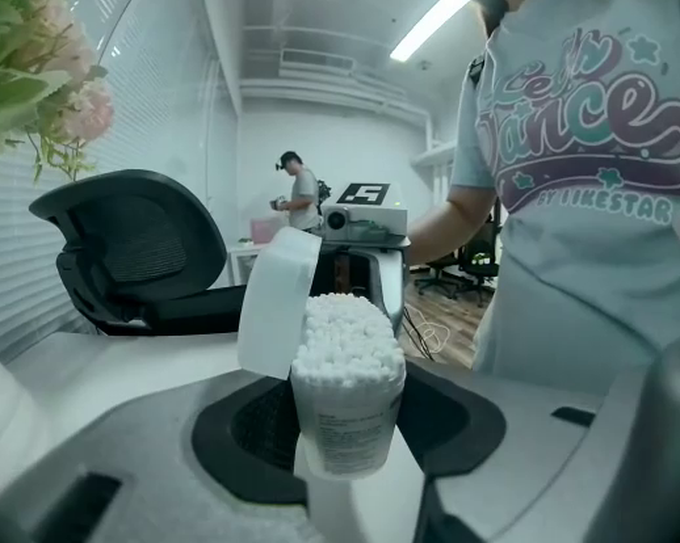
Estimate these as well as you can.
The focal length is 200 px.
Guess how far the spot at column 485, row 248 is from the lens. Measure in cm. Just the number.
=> 230.1
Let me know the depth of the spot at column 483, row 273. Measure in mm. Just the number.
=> 2033
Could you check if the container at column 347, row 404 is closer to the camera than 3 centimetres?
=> No
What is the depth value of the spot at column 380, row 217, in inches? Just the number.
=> 7.5
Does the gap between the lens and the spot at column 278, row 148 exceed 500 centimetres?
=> No
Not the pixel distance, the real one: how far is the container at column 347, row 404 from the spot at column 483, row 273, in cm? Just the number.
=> 259.5
